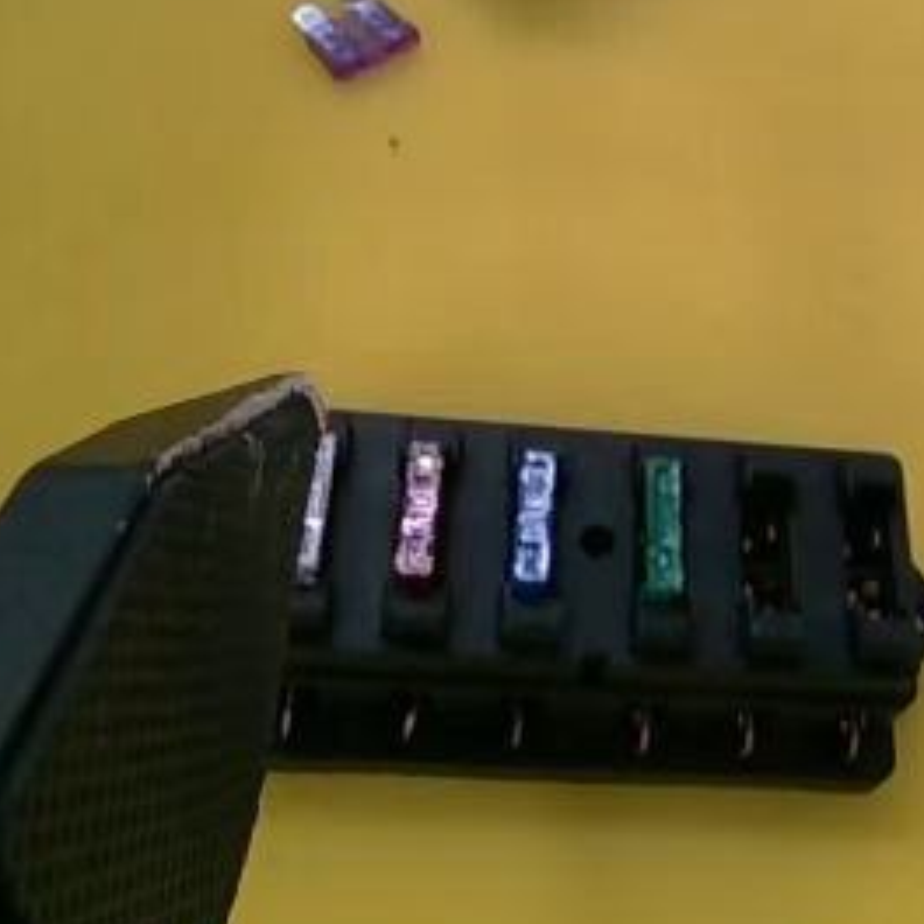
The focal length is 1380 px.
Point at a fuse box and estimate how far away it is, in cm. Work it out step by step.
Pixel: (579, 617)
Opposite edges: (603, 771), (629, 436)
Apparent span = √((629 − 603)² + (771 − 436)²) = 336 px
Real span ≈ 4.5 cm
Depth = focal length × real span / apparent span = 1380 × 4.5 / 336 = 18.5 cm
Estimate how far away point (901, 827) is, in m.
0.195
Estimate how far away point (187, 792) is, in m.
0.075
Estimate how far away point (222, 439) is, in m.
0.084
